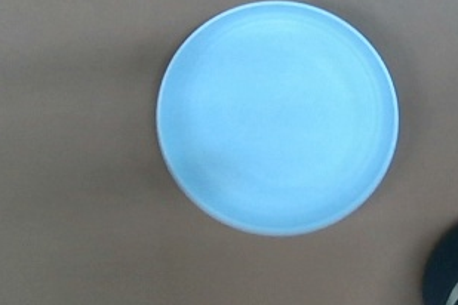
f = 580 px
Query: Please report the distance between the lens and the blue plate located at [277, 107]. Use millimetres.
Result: Estimated at 491 millimetres.
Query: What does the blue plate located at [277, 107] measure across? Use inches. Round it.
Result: Just about 8 inches.
